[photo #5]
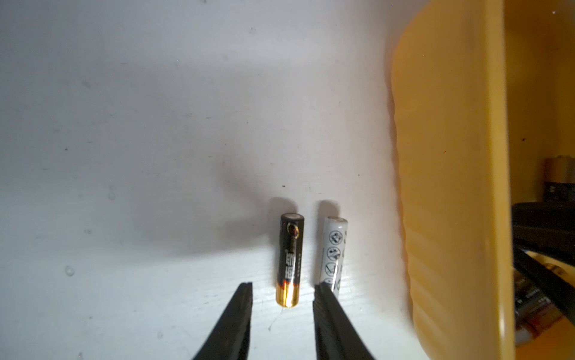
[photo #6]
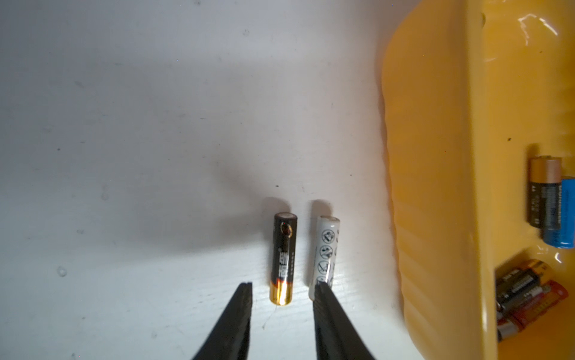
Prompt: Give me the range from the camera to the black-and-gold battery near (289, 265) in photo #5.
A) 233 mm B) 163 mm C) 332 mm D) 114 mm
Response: D) 114 mm

